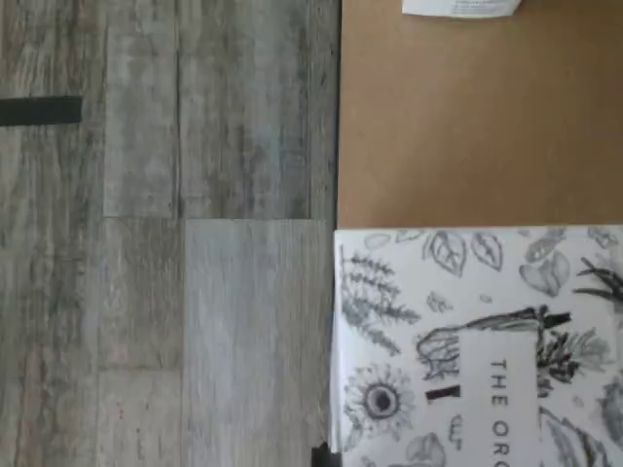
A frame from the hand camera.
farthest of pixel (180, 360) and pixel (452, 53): pixel (180, 360)
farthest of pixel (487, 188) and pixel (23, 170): pixel (23, 170)
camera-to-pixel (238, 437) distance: 37 centimeters
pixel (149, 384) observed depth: 38 centimeters
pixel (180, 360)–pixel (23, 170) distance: 16 centimeters
